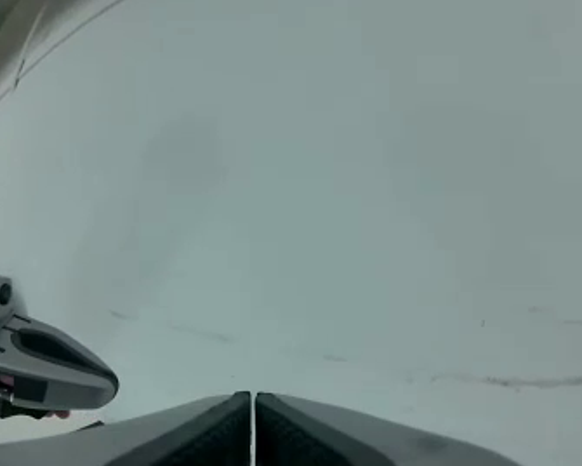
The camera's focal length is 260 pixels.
[request] Tell me the distance between the camera and point (452, 308). Tell me briefly.
[reply] The image puts point (452, 308) at a depth of 37 centimetres.
[request] depth from camera for point (190, 30)
Tell me briefly.
[reply] Point (190, 30) lies at roughly 60 centimetres from the camera.
[request] Compute the norm of the vector from point (264, 51) to point (70, 89). Answer in a sentence.
[reply] A string stretched from point (264, 51) to point (70, 89) would measure 79 centimetres.
